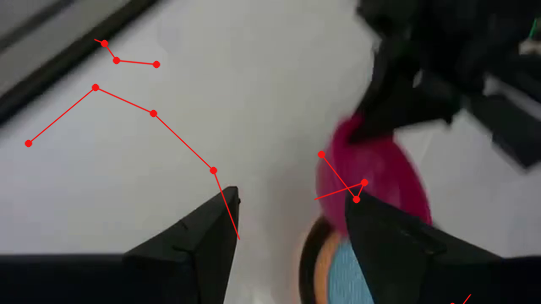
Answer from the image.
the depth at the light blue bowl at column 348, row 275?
about 31.3 centimeters
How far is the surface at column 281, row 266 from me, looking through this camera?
about 31.5 centimeters
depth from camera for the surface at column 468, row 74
about 18.1 centimeters
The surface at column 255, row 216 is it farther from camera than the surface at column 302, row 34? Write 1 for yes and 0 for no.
0
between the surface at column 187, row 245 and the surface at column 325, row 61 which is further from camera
the surface at column 325, row 61
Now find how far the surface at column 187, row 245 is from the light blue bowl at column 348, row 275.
about 29.6 centimeters
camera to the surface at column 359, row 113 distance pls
about 23.7 centimeters
